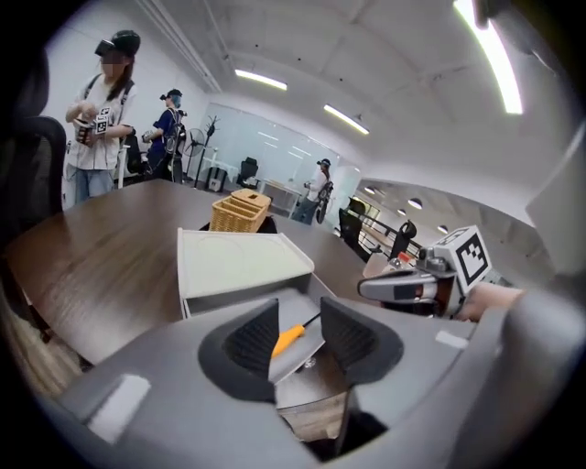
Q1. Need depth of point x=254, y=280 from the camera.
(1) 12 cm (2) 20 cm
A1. (2)

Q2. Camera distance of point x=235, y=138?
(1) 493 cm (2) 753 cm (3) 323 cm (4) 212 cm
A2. (3)

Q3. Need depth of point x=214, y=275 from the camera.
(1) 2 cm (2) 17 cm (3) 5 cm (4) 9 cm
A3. (2)

